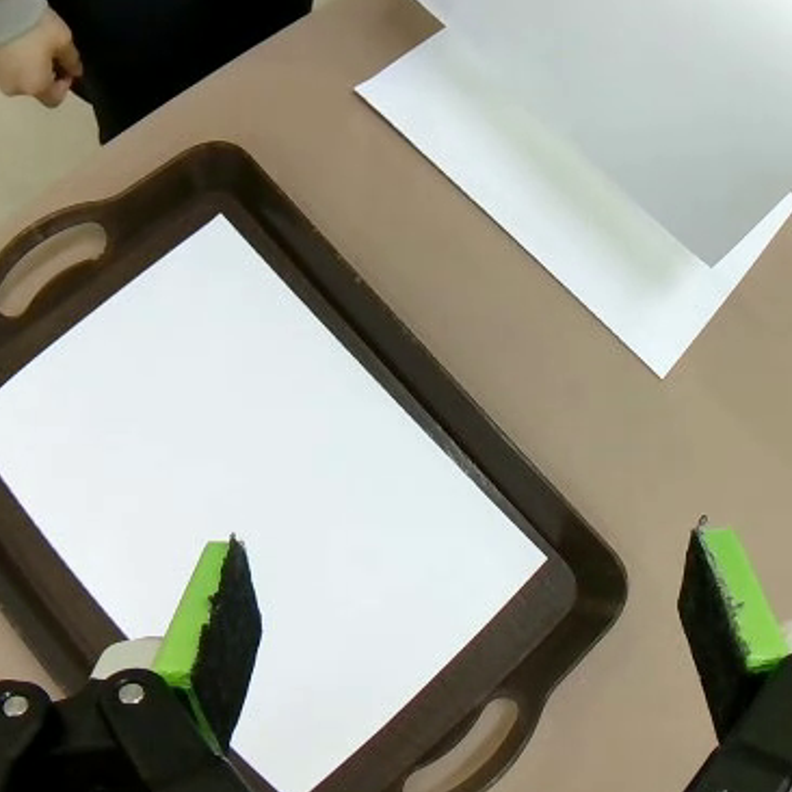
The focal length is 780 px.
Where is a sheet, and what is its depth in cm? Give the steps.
Location: (576, 223)
Endpoints: (422, 43), (730, 289)
Size in pixels = √((730 - 422)² + (289 - 43)²) = 394 px
True size ≈ 29.4 cm
Depth = focal length · true size / size in pixels = 780 · 29.4 / 394 = 58.2 cm
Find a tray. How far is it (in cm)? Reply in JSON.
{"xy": [520, 656], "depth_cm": 42.8}
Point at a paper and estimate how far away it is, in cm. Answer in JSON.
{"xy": [202, 412], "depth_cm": 44.1}
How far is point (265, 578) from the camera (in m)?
0.415
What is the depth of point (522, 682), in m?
0.416
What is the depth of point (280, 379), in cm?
45.7
